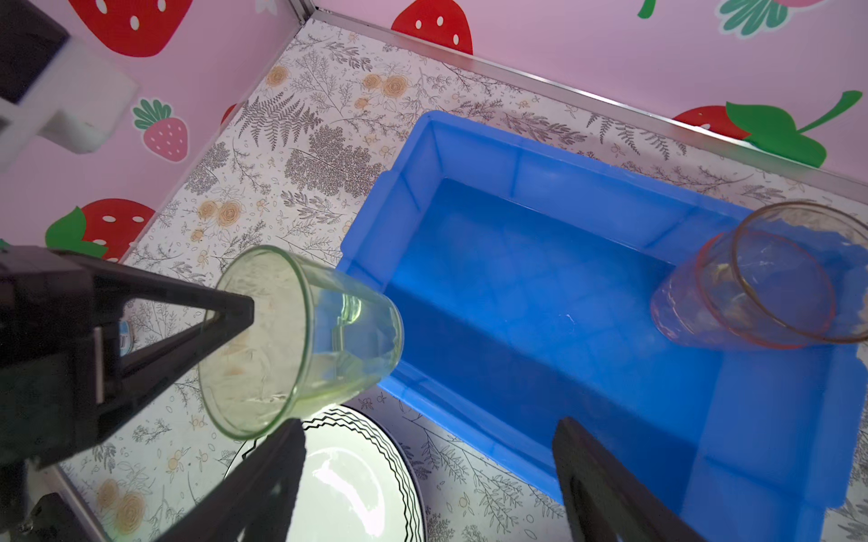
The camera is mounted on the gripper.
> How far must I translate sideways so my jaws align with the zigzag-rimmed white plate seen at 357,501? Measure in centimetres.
About 6.8 cm to the left.
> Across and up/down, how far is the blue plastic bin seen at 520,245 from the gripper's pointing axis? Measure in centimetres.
You'd move 10.9 cm to the right and 5.3 cm down.
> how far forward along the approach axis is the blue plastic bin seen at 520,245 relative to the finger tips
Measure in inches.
Estimated 10.3 in.
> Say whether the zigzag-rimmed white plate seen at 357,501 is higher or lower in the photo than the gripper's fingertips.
The zigzag-rimmed white plate seen at 357,501 is lower in the photo.
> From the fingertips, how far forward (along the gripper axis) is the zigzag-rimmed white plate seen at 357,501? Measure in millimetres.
108 mm from the fingertips.
